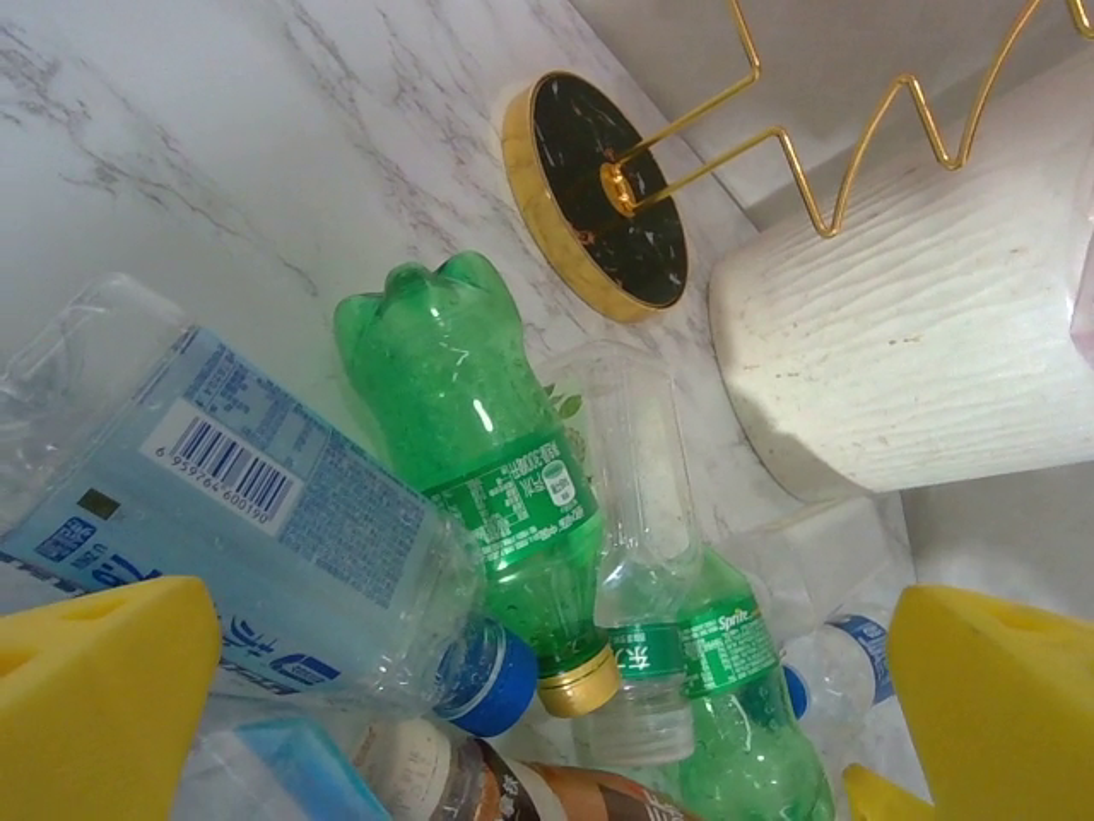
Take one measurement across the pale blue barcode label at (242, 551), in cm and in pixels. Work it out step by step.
Real size ≈ 7.8 cm
Opposite edges: (96, 439), (382, 658)
Size in pixels = sqrt((382 - 96)^2 + (658 - 439)^2) = 360 px
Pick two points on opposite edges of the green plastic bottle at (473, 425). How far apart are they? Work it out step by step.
Real size ≈ 15.9 cm
Opposite edges: (395, 268), (610, 698)
Size in pixels = sqrt((610 - 395)^2 + (698 - 268)^2) = 481 px
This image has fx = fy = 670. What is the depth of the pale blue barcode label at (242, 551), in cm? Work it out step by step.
Distance = focal length * real size / size in pixels = 670 * 7.8 / 360 = 14.5 cm
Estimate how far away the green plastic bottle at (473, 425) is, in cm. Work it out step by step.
Distance = focal length * real size / size in pixels = 670 * 15.9 / 481 = 22.1 cm
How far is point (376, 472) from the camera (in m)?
0.172
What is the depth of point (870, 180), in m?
0.436
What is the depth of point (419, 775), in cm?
18.0
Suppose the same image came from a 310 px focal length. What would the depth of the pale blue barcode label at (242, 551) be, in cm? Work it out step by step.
Distance = focal length * real size / size in pixels = 310 * 7.8 / 360 = 6.7 cm
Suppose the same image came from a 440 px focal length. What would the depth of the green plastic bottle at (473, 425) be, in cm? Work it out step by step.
Distance = focal length * real size / size in pixels = 440 * 15.9 / 481 = 14.5 cm
